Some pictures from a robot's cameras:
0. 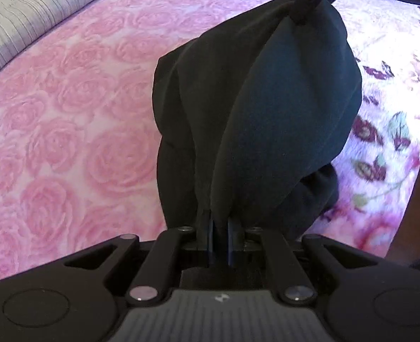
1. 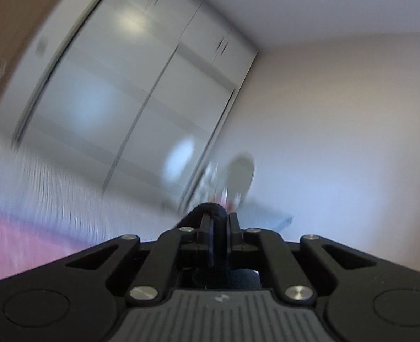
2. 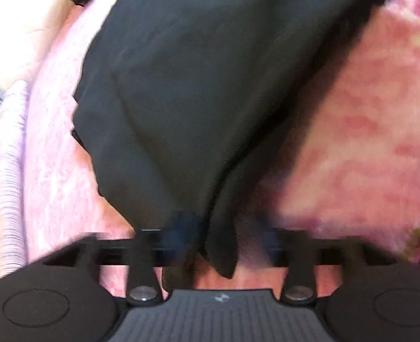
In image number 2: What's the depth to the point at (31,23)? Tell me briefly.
That's 84.7cm.

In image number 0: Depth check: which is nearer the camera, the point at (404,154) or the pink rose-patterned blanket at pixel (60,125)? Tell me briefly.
I'd say the point at (404,154).

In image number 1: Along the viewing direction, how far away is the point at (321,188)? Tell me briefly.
The camera is 158.1cm from the point at (321,188).

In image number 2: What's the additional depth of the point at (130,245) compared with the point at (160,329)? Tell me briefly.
4.3cm.

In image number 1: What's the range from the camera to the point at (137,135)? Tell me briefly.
227.0cm or so.

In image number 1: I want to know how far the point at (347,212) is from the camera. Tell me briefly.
Approximately 139.8cm.

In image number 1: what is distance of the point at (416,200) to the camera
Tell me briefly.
About 108.8cm from the camera.

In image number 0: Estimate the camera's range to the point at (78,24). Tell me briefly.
The depth is 57.8cm.

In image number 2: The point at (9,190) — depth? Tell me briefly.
That's 67.0cm.

